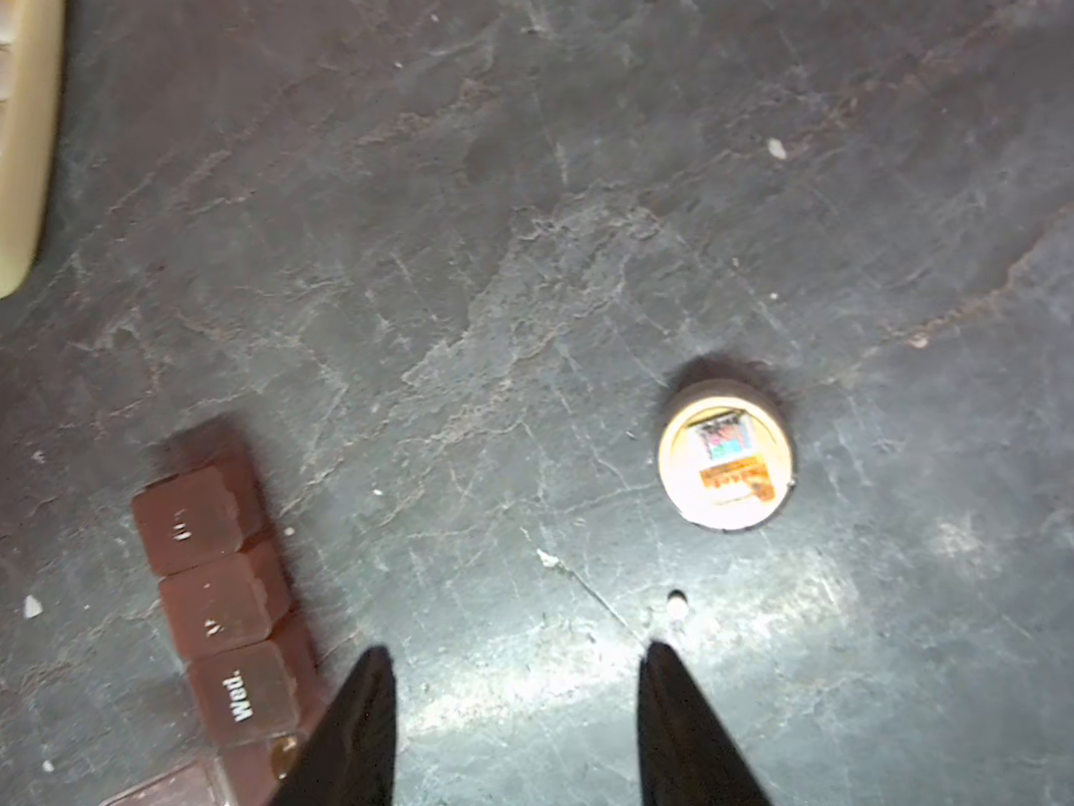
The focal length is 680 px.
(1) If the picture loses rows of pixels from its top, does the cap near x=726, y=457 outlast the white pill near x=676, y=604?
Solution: No.
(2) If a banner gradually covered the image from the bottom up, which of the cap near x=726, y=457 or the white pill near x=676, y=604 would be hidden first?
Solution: The white pill.
